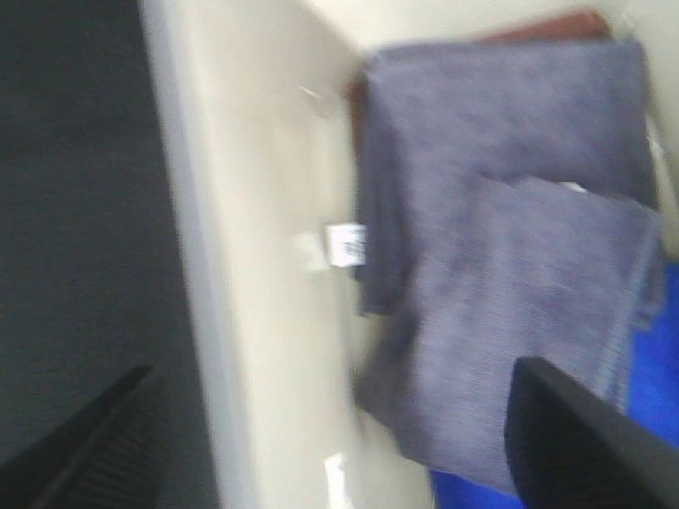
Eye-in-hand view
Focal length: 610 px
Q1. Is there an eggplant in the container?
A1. No, there is no eggplant in view.

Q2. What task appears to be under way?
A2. The gripper seems to be picking up or placing cloth in a container.

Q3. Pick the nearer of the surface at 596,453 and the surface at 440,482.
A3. surface at 596,453

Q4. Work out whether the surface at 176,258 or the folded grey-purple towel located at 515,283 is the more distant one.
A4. surface at 176,258

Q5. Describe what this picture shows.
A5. A blurry close-up looks down into a cream-coloured container holding grey-purple cloth, with something bright blue and something reddish-brown partly visible around it and dark gripper fingers at the bottom edge.

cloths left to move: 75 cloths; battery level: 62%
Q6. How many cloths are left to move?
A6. There are 75 cloths left to move.

